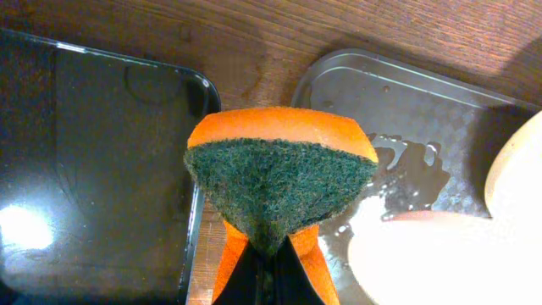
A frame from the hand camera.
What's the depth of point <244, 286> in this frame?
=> 6.4 cm
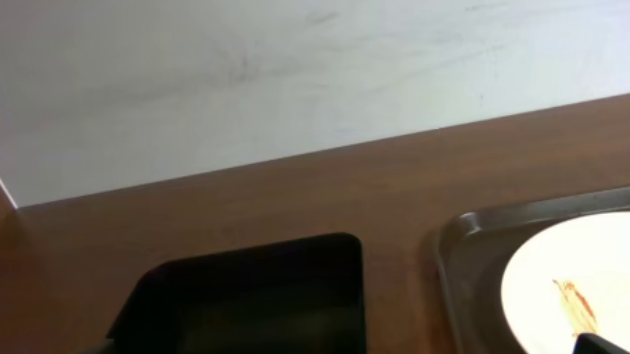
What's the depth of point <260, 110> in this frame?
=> 62.1 cm
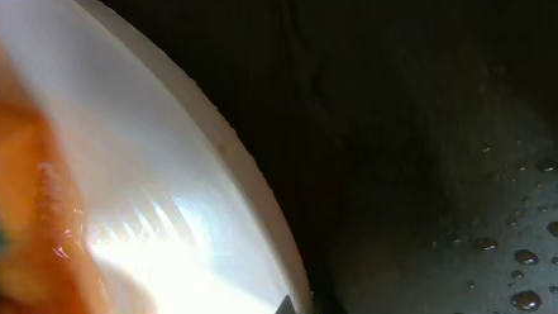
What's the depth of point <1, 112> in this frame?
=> 12.0 cm
